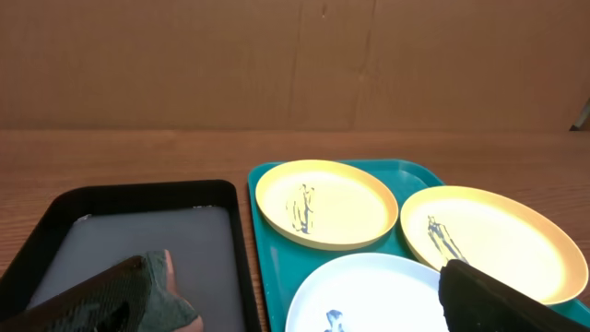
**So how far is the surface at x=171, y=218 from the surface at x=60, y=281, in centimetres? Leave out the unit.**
11.6

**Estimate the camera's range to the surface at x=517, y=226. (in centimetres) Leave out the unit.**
38.2

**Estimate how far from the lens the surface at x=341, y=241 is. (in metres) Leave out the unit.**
0.351

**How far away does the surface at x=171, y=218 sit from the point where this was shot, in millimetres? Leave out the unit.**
353

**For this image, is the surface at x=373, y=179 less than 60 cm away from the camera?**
yes

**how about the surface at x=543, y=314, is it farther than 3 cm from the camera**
yes

